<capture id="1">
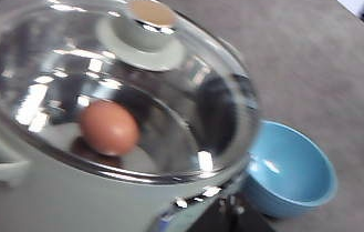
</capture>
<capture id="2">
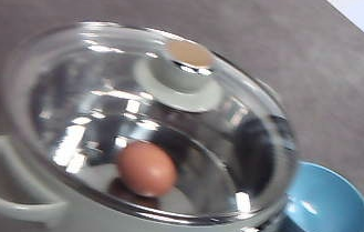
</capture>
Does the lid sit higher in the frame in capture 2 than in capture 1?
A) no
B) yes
A

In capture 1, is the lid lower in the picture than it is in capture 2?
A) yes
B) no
B

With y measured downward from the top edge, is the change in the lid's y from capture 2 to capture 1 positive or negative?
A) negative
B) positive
A

